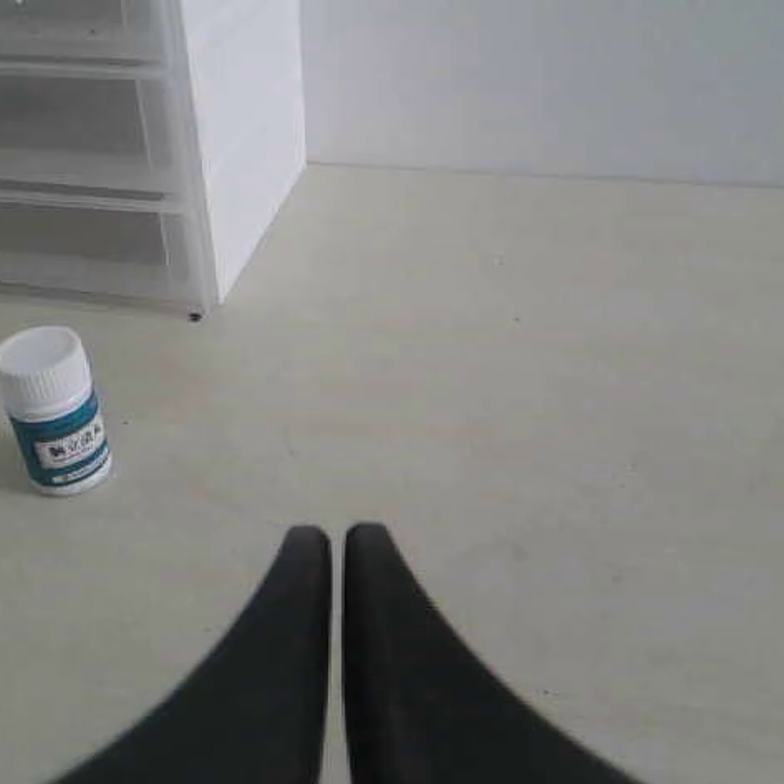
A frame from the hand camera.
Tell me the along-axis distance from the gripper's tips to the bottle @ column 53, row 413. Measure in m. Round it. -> 0.22 m.
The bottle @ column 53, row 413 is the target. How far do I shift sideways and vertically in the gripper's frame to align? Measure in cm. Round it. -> Left by 12 cm and down by 7 cm.
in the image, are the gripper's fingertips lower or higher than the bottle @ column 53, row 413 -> Lower.
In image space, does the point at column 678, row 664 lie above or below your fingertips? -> Below.
